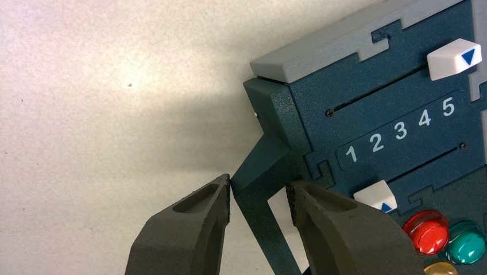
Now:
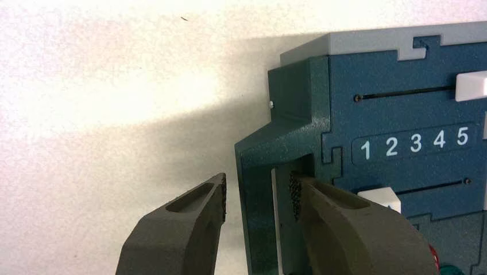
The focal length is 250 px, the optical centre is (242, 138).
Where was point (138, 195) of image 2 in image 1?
[221, 41]
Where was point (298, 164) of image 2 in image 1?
moved
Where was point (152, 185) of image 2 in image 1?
[238, 33]
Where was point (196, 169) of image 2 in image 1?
[287, 27]
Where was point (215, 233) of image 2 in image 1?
on the gripper
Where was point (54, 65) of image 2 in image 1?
out of view
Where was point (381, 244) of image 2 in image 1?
on the gripper
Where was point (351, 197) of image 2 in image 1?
on the gripper
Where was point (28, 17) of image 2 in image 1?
out of view
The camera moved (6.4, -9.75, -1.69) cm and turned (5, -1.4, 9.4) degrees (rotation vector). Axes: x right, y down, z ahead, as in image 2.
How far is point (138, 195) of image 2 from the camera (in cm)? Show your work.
In image 1: (221, 41)
Lens distortion: small
Corrected for the turn = (221, 41) rotated by (-5, 1.4, -9.4) degrees = (214, 69)
Shift in y = 69 - 195 = -126 px
Pixels from centre = 69 - 138 = -69 px
Depth = (focal length * move down - pixels from centre * move ahead) / shift = (250 * (-9.75) - (-69) * (-1.69)) / (-126) = (-2437.5 - 116.61) / (-126) = -2554.11 / (-126) = 20.3 cm
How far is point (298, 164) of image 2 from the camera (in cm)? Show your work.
In image 1: it moved, so can't triangulate
Depth by eye: about 13.3 cm
